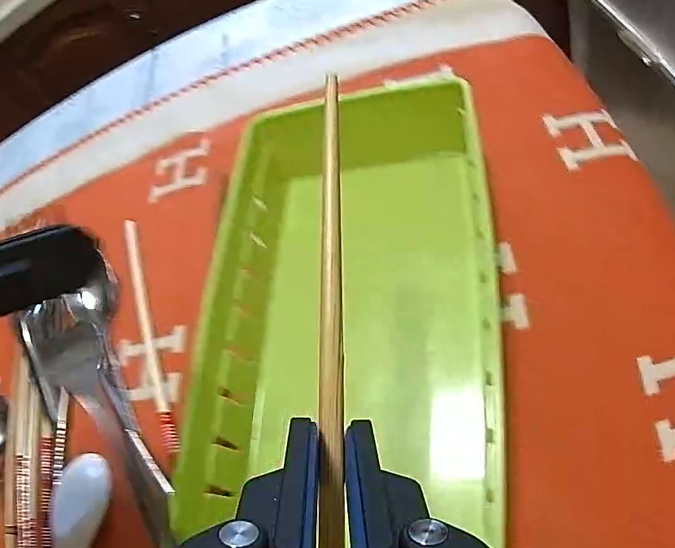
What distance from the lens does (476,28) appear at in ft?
1.040

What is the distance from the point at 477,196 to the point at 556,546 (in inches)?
5.39

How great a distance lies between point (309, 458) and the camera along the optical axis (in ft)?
0.330

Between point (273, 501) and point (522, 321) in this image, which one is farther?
point (522, 321)

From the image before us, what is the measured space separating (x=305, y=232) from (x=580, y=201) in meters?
0.141

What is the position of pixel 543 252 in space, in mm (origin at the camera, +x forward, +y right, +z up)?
(215, 94, 11)

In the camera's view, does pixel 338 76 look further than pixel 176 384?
Yes

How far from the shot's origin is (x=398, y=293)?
0.742ft

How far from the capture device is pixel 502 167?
24.7cm

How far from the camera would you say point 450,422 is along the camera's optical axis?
18.7 centimetres

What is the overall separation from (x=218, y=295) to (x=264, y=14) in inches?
13.92

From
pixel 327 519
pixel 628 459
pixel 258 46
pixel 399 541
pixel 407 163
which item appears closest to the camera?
pixel 399 541

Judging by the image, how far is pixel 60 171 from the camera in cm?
41.0

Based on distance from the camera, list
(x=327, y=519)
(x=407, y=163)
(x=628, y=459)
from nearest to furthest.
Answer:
(x=327, y=519) → (x=628, y=459) → (x=407, y=163)

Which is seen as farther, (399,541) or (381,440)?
(381,440)

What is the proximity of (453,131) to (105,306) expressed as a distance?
222 millimetres

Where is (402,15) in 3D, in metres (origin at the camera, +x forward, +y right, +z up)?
(0.352, 0.051, 0.203)

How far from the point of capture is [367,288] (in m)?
0.233

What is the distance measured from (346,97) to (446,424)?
16.5cm

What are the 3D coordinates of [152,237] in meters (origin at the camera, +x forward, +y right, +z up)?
(0.308, -0.119, 0.025)

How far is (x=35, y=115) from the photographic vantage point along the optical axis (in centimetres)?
85.9

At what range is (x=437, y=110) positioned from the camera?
24.1cm

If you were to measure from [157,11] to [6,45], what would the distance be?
0.309 metres
